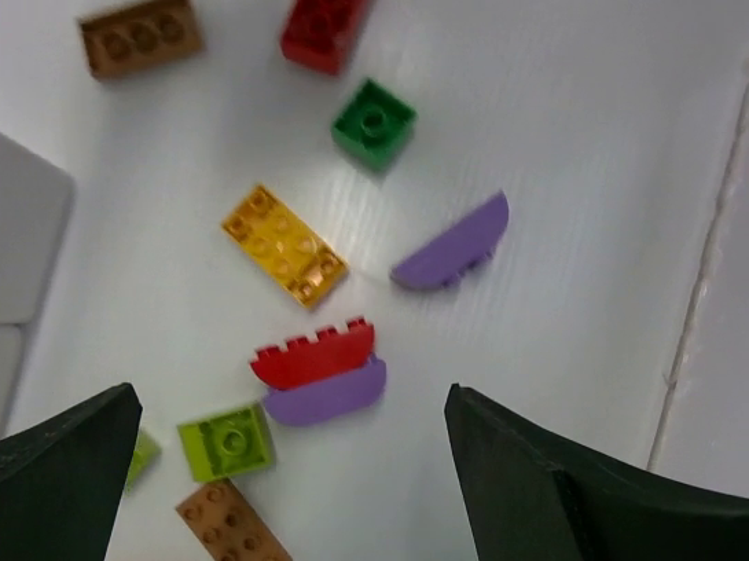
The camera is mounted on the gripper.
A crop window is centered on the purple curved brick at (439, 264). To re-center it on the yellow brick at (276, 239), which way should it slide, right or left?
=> Left
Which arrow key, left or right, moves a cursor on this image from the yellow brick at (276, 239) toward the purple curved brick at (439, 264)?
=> Right
